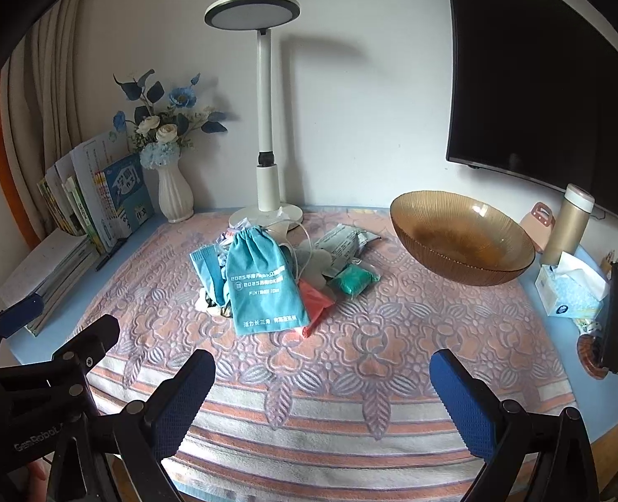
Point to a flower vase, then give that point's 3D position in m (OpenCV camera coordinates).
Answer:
(174,198), at (-0.332, -0.138, 0.564)

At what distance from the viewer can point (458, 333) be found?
272 millimetres

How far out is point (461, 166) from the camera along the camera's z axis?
1.665 feet

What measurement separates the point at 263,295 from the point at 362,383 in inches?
5.88

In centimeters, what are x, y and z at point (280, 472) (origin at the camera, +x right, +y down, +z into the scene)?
(-2.8, 19.0, 15.9)

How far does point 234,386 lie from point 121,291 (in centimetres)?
30.6

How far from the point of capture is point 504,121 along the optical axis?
340mm

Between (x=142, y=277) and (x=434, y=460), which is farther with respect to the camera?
(x=142, y=277)

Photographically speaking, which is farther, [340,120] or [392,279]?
[340,120]

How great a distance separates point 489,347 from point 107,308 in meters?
0.59

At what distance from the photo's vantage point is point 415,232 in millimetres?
457

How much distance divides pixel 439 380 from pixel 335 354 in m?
0.19

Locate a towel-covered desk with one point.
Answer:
[600, 415]

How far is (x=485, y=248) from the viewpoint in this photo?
16.23 inches

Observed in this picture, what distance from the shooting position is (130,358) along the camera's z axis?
0.26 m

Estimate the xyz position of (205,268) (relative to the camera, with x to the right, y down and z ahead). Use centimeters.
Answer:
(-13.0, 2.0, 30.4)

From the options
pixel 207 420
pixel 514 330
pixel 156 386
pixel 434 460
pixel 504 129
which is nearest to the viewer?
pixel 434 460

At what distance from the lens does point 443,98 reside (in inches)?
16.95

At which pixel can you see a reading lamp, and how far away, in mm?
(266, 150), 504 mm

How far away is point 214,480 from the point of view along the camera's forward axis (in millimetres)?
148
